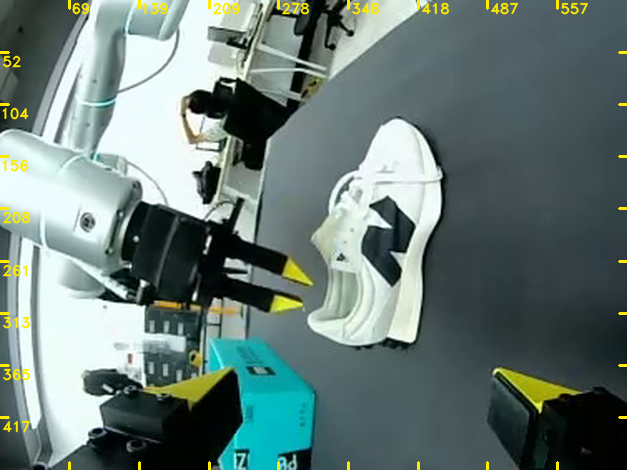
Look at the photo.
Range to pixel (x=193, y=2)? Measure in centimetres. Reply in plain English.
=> Looks like 327.5 centimeters.
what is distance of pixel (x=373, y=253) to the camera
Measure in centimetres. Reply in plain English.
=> Approximately 37.9 centimeters.
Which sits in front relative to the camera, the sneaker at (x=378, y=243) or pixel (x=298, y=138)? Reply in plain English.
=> The sneaker at (x=378, y=243) is nearer the lens.
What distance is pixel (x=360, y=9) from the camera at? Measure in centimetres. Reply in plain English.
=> About 269.5 centimeters from the camera.
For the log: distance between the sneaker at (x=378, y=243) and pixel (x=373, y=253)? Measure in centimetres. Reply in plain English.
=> Roughly 1.2 centimeters.
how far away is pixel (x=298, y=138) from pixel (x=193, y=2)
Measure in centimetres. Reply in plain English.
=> Around 364.8 centimeters, point to point.
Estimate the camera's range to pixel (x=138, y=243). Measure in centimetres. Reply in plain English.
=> It's 29.3 centimeters away.
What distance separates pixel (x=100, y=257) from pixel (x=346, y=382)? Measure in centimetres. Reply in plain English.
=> I'd say 41.5 centimeters.
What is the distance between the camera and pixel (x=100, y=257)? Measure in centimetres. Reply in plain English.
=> Roughly 27.4 centimeters from the viewpoint.
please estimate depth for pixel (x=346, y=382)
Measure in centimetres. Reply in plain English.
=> Looks like 53.0 centimeters.
